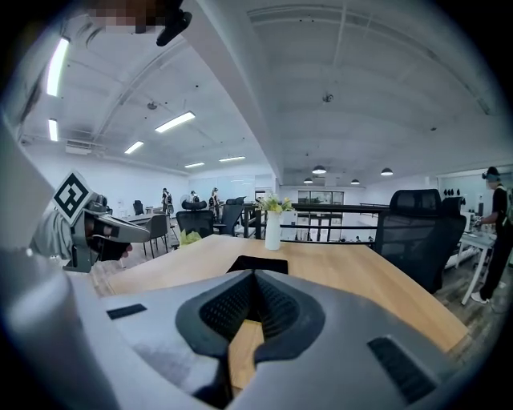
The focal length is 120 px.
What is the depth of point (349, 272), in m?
0.402
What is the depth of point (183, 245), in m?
1.257
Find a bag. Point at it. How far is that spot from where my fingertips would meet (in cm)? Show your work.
Where the fingertips would meet: pixel (248, 266), depth ≈ 10.7 cm
Bag: pixel (259, 264), depth ≈ 52.0 cm
Ahead = object depth - fingertip depth = 52.0 - 10.7 = 41.3 cm
Right of the fingertips ≈ 2.2 cm
Down from the fingertips ≈ 19.7 cm
Distance = √(ahead² + right² + down²) = √(41.3² + 2.2² + 19.7²) = 45.8 cm
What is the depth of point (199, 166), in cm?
577.1
